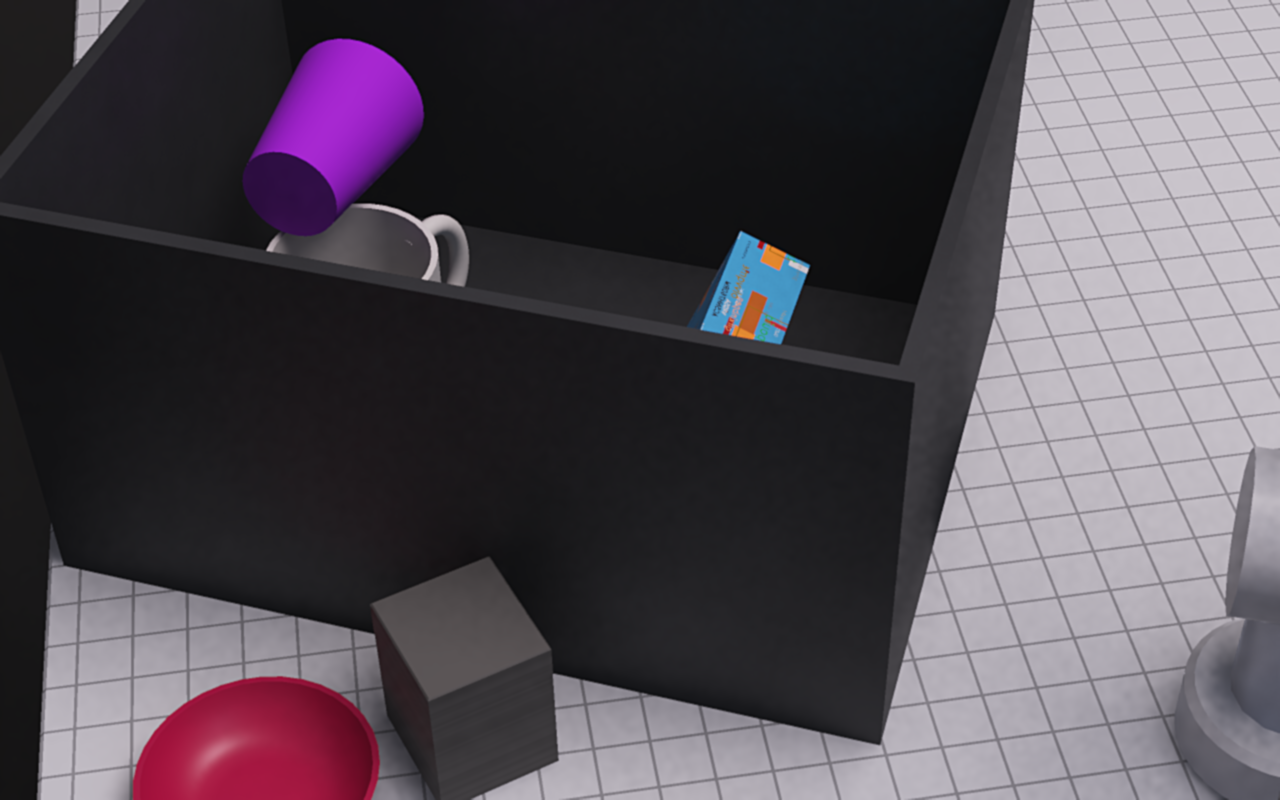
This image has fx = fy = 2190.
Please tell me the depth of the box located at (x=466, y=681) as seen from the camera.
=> 0.901 meters, roughly.
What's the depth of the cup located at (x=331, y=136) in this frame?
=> Approximately 1.049 meters.
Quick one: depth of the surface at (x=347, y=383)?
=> Looks like 0.909 meters.
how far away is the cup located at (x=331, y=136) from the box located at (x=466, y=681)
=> Somewhere around 0.293 meters.
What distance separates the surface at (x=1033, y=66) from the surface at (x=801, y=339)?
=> They're about 0.295 meters apart.
